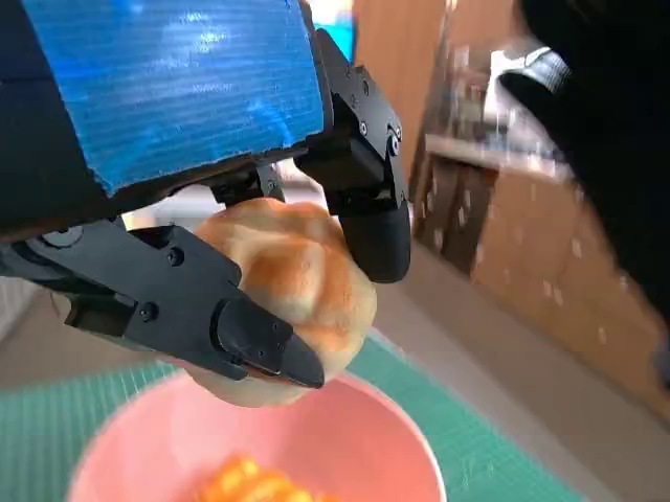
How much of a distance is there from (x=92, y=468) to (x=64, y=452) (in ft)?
0.462

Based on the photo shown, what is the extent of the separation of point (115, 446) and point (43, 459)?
0.434 ft

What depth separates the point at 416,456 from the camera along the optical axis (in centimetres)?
24.8

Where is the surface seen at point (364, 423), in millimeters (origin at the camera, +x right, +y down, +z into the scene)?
(22, 118, 286)

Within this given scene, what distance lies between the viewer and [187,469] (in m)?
0.266

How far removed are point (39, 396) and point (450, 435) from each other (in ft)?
1.239

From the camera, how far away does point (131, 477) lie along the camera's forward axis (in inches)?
9.03

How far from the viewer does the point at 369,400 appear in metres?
0.286

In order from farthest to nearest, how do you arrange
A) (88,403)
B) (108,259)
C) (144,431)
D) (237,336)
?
(88,403), (144,431), (237,336), (108,259)

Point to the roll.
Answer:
(299, 281)

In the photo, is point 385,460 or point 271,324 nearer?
point 271,324

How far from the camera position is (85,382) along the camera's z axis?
15.04 inches

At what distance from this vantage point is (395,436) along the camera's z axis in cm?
26.6

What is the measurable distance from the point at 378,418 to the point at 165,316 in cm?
22.9

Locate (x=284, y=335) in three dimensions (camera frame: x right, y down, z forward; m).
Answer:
(-0.015, 0.024, 0.122)

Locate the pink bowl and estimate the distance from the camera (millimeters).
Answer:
[357,450], 284 millimeters

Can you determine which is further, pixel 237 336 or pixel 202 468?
pixel 202 468

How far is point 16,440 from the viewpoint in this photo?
312 mm

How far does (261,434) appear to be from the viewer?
0.983 ft
